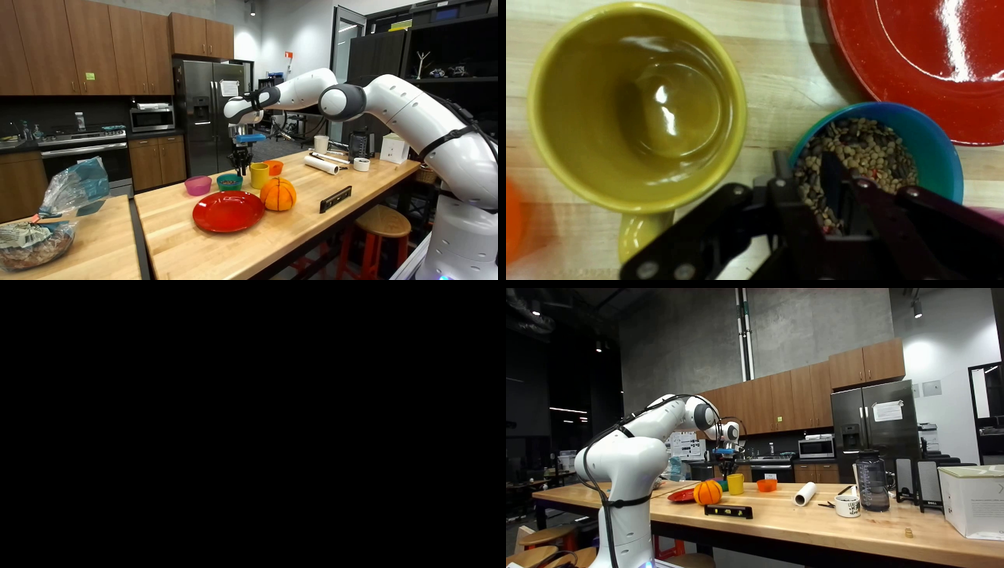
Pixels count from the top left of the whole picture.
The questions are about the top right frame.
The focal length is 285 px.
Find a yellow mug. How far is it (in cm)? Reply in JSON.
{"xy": [638, 117], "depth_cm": 20.7}
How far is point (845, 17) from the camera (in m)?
0.20
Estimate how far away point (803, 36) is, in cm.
22.2
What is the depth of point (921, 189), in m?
0.12
